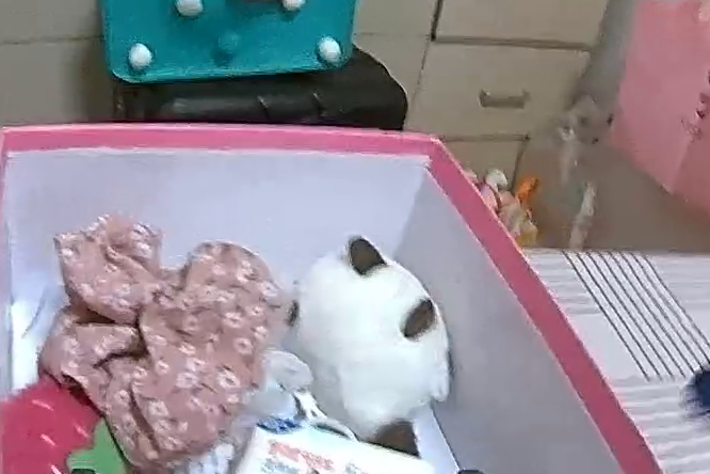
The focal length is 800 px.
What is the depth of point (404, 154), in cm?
35.6
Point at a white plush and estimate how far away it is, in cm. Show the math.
Pixel: (372, 346)
Opposite edges: (295, 289), (444, 399)
Apparent size = √((444 − 295)² + (399 − 289)²) = 185 px
Physical size ≈ 8.0 cm
Depth = focal length × physical size / apparent size = 800 × 8.0 / 185 = 34.6 cm
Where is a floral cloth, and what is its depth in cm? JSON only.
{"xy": [170, 335], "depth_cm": 28.0}
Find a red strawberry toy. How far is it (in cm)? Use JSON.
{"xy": [42, 437], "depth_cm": 27.8}
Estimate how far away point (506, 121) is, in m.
1.305
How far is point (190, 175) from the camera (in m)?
0.342
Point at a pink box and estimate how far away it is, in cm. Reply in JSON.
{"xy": [553, 335], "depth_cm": 27.5}
